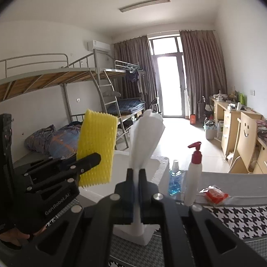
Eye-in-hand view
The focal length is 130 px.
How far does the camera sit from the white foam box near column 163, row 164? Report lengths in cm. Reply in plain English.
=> Maybe 27.1 cm.
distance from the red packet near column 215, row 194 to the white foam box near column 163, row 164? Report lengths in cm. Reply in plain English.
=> Looks like 21.8 cm.
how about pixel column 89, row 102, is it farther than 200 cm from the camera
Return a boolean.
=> True
